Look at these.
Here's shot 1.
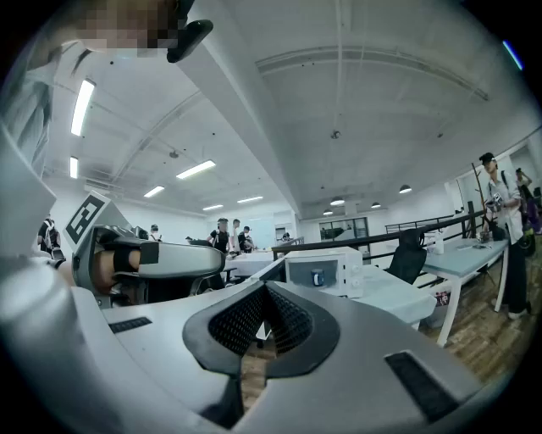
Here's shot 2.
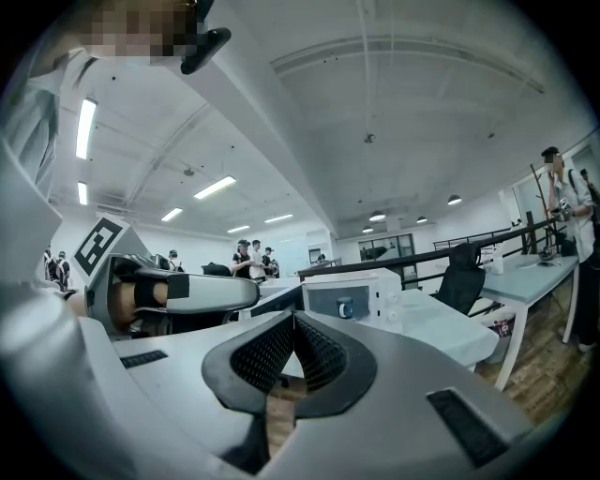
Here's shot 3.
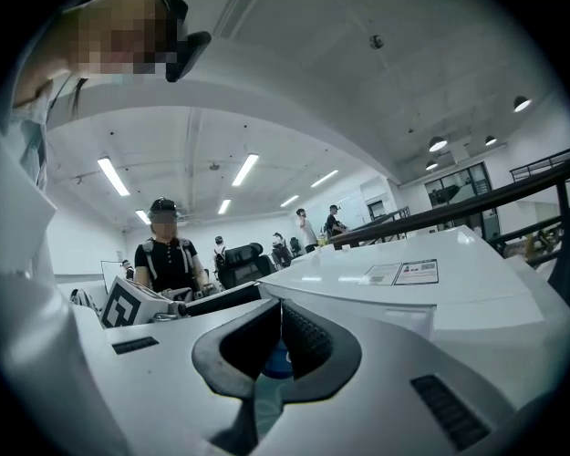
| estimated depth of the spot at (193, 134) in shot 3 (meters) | 1.9 |
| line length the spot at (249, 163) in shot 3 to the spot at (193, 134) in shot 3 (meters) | 1.2 |
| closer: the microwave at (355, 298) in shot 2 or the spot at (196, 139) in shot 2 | microwave at (355, 298) in shot 2 |
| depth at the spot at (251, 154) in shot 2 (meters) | 2.8 |
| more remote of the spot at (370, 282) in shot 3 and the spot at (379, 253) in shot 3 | spot at (379, 253) in shot 3 |
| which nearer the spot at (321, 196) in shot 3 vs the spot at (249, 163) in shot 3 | spot at (249, 163) in shot 3 |
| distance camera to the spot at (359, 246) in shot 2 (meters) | 6.8 |
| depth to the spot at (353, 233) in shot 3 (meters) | 0.9 |
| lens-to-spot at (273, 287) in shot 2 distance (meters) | 2.0 |
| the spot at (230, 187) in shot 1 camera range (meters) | 5.7 |
